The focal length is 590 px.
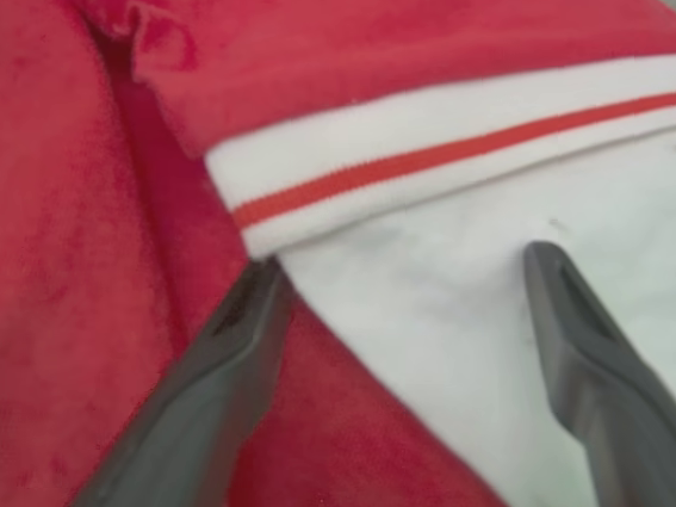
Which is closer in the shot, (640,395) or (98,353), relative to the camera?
(640,395)

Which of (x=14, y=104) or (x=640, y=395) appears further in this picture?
(x=14, y=104)

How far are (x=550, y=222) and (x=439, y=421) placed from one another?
0.141ft

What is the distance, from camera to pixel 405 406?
0.106 m

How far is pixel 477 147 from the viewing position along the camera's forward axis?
0.346 feet

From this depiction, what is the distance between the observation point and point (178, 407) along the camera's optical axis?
0.077 metres

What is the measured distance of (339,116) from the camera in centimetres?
10.2

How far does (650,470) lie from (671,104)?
0.084 meters

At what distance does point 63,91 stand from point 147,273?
0.116 ft

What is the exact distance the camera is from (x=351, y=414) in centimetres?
10.9

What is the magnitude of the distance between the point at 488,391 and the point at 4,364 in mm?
77

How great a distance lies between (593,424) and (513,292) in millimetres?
36

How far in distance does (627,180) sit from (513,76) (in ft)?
0.103

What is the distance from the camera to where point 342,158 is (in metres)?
0.099

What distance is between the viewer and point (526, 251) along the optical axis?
101mm

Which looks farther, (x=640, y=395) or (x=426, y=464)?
(x=426, y=464)

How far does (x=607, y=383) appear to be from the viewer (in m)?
0.074

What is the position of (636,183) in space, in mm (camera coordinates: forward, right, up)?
(112, 60, 14)

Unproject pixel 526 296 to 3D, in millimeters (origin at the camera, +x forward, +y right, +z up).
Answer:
(98, 33, -7)

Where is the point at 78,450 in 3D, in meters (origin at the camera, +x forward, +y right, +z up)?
(0.089, -0.037, -0.028)

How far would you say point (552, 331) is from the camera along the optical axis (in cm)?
8.6
